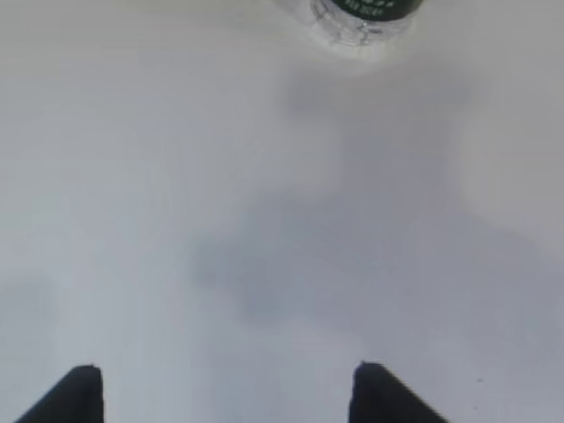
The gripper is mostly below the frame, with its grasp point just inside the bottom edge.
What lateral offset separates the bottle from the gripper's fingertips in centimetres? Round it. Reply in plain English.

7cm to the right, approximately.

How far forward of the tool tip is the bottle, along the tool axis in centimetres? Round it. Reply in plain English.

22cm or so.

